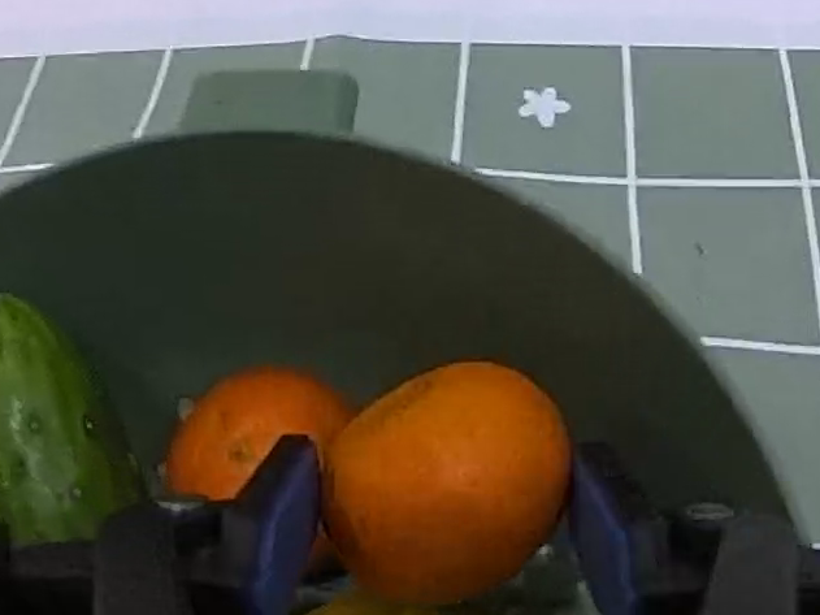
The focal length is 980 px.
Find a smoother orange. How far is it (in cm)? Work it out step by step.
Location: (450, 475)
Edge pixels: (334, 543), (564, 427)
Size in pixels = √((564 − 334)² + (543 − 427)²) = 258 px
True size ≈ 3.7 cm
Distance from the camera = focal length × true size / size in pixels = 980 × 3.7 / 258 = 14.1 cm
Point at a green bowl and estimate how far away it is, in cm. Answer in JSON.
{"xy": [190, 258], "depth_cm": 19.1}
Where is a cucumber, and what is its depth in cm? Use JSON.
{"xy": [46, 451], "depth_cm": 16.8}
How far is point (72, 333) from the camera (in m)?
0.193
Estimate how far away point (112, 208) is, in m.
0.182
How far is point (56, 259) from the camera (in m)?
0.184
